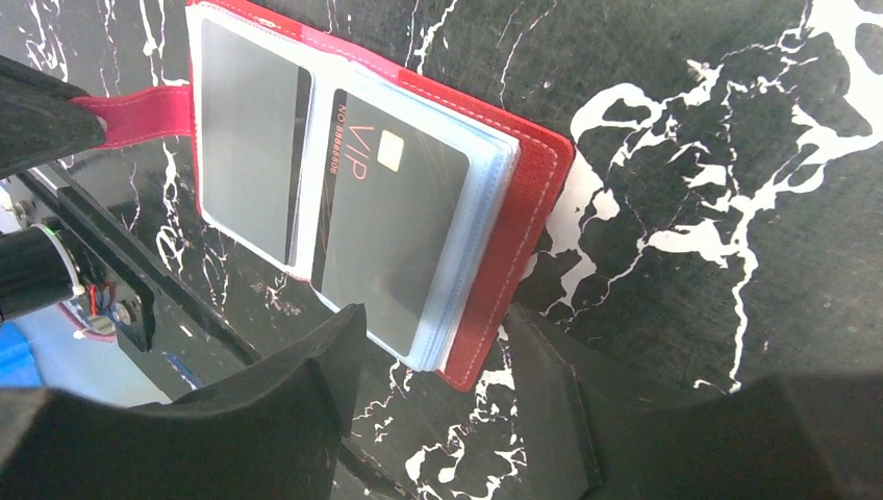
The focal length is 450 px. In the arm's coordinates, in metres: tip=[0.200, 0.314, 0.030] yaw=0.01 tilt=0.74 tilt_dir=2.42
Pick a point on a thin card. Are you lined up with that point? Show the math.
Thin card: at (394, 171)
Where the gripper would land if lowered straight down: (447, 304)
Error right in the picture ≈ -0.019 m
Error up in the picture ≈ 0.044 m
Picture right, in the arm's axes = (cos(yaw), sin(yaw)) = (cos(0.01), sin(0.01)) = (1.000, 0.010)
Picture up, in the arm's axes = (-sin(yaw), cos(yaw)) = (-0.010, 1.000)
Move = error right × picture right + error up × picture up = -0.019 × (1.000, 0.010) + 0.044 × (-0.010, 1.000) = (-0.019, 0.044) m
New position = tip + move = (0.200, 0.314) + (-0.019, 0.044) = (0.181, 0.358) m
Length of the move = √((-0.019)² + 0.044²) = 0.048 m
Lined up (within 0.02 m)? 0.048 ≥ 0.02, so no
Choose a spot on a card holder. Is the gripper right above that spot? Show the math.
Card holder: at (510, 171)
Where the gripper would land if lowered straight down: (447, 304)
Error right in the picture ≈ 0.019 m
Error up in the picture ≈ 0.048 m
Picture right, in the arm's axes = (cos(yaw), sin(yaw)) = (cos(0.01), sin(0.01)) = (1.000, 0.010)
Picture up, in the arm's axes = (-sin(yaw), cos(yaw)) = (-0.010, 1.000)
Move = error right × picture right + error up × picture up = 0.019 × (1.000, 0.010) + 0.048 × (-0.010, 1.000) = (0.019, 0.048) m
New position = tip + move = (0.200, 0.314) + (0.019, 0.048) = (0.219, 0.362) m
Length of the move = √(0.019² + 0.048²) = 0.052 m
Lined up (within 0.02 m)? 0.052 ≥ 0.02, so no
